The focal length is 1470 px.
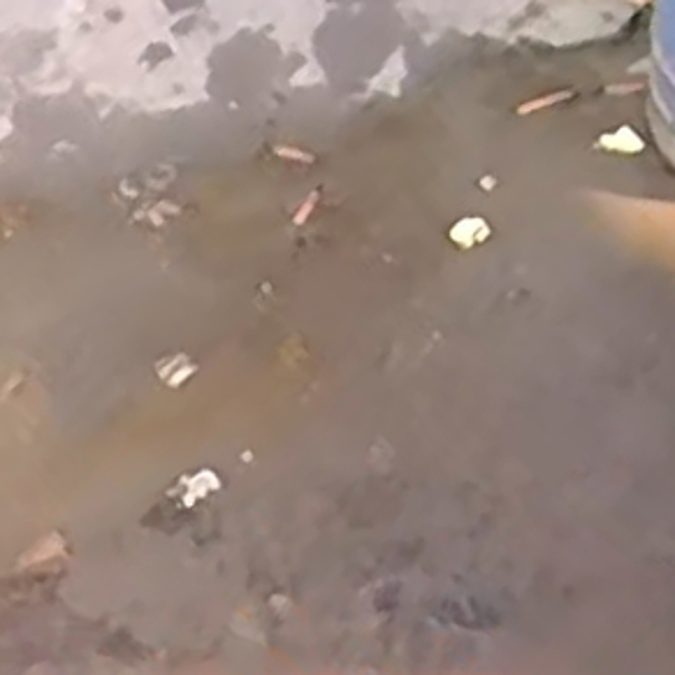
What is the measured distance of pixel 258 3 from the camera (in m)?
1.477

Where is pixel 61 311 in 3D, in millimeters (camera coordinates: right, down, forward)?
(-240, -23, 1305)

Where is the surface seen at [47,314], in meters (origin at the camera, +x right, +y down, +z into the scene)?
(-0.254, -0.021, 1.312)

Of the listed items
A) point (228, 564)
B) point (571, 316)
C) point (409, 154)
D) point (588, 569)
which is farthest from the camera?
point (409, 154)

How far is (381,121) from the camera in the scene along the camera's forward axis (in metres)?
1.406

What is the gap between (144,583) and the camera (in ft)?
3.552

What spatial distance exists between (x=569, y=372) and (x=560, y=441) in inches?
2.18

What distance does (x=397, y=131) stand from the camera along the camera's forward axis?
4.585 ft

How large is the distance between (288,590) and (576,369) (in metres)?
0.282

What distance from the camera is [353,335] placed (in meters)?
1.233

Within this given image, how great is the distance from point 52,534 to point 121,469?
0.314ft

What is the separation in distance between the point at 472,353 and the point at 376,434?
0.104 metres

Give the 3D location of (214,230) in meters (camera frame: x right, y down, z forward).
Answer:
(-0.109, -0.095, 1.314)

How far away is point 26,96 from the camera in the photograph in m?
1.447

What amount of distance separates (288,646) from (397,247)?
1.245 feet

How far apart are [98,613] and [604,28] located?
0.772 m

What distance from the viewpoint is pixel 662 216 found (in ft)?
4.248

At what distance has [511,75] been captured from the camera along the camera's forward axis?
1.433m

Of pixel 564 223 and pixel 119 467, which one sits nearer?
pixel 119 467

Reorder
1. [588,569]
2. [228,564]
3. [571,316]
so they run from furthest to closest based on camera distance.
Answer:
1. [571,316]
2. [228,564]
3. [588,569]

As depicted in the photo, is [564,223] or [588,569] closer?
[588,569]

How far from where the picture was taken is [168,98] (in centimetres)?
143.4
